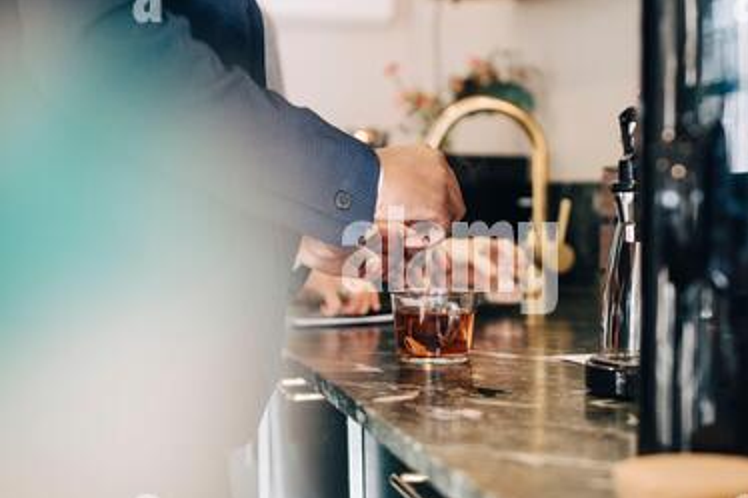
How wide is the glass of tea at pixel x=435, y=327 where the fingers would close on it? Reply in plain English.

Roughly 0.3 ft.

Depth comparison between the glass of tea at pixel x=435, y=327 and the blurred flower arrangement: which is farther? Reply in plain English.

The blurred flower arrangement is further.

